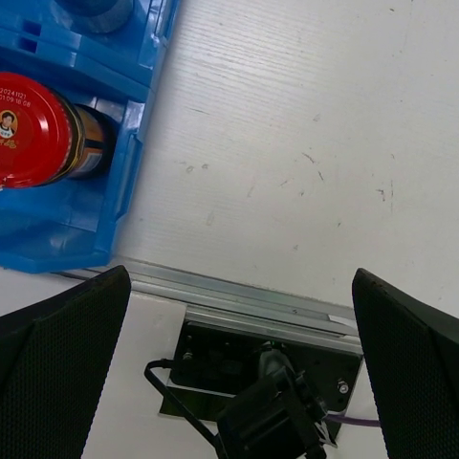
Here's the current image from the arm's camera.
Align with the cap at column 10, row 128: left or right?
1: right 2: left
2
